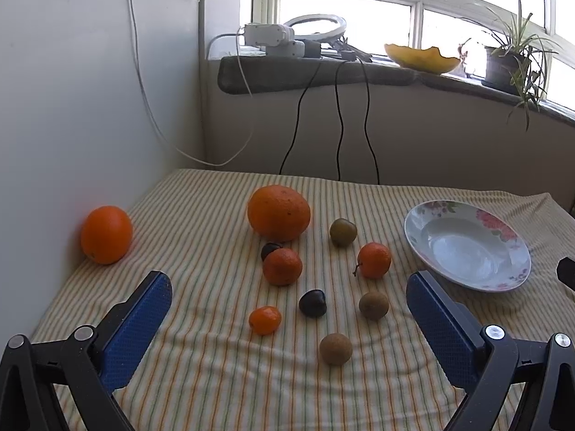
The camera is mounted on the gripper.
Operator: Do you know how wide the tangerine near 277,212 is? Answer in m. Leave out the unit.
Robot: 0.072
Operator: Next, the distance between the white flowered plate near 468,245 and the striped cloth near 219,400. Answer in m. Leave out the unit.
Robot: 0.334
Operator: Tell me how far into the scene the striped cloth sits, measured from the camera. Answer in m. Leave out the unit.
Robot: 0.157
